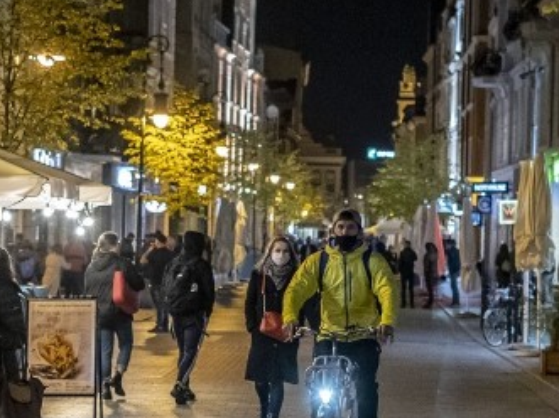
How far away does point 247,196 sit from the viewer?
251 feet

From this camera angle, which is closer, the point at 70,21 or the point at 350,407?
the point at 350,407

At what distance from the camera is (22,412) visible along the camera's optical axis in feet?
33.1

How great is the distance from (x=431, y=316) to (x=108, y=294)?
2497 centimetres

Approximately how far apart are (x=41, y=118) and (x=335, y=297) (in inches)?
740

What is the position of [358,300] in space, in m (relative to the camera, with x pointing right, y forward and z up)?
(0.52, 11.75, -0.60)

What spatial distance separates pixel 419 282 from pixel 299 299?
165 ft

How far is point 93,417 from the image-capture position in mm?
16582

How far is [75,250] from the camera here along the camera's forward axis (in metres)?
30.5

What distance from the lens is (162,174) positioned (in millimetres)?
49234

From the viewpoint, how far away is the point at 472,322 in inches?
1545

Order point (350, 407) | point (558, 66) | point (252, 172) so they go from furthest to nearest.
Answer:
point (252, 172), point (558, 66), point (350, 407)

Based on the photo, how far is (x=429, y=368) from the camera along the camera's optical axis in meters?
25.0

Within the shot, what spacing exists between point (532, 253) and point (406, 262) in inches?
758

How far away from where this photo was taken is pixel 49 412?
58.1 ft

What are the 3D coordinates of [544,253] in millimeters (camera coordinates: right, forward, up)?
(4052, 27470, -684)

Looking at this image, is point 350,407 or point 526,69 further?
point 526,69

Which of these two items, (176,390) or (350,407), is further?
(176,390)

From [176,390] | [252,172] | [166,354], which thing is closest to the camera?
[176,390]

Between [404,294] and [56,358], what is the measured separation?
1293 inches

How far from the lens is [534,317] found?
29395 mm

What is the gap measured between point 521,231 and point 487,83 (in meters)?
40.2

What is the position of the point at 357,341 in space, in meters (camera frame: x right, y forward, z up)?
(0.51, 11.75, -0.87)
